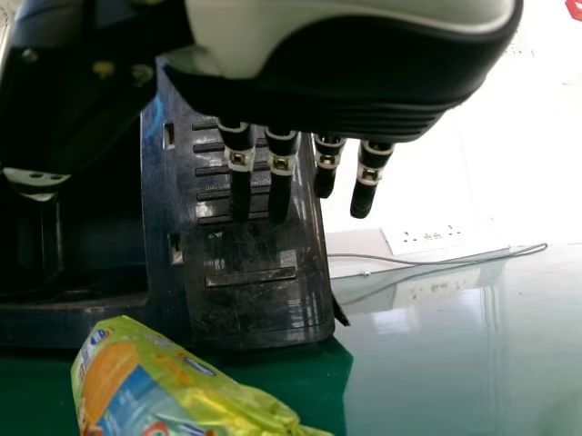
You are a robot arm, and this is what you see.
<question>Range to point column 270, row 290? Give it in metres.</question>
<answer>Approx. 0.224 m</answer>
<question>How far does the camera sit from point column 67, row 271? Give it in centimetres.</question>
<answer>Approx. 46.9 cm</answer>
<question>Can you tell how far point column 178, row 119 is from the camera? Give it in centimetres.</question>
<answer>Approx. 23.4 cm</answer>
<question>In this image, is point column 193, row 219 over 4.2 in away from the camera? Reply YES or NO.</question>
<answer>YES</answer>
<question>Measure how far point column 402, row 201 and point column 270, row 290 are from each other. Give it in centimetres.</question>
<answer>Approx. 61.4 cm</answer>
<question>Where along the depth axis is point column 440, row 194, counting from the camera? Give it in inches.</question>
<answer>Approx. 30.3 in</answer>
